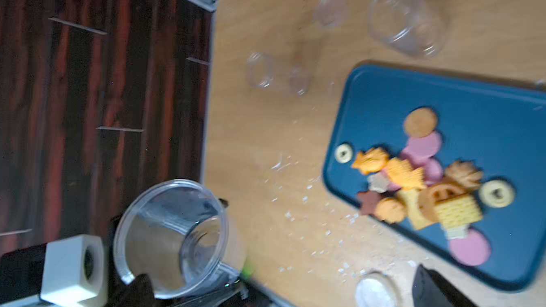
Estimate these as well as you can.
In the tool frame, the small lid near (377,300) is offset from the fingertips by 15.0 centimeters to the right, 32.6 centimeters down and 21.2 centimeters forward.
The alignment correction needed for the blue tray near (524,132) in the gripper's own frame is 28.3 centimeters to the right and 5.6 centimeters down.
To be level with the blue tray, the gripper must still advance 22.6 centimeters.
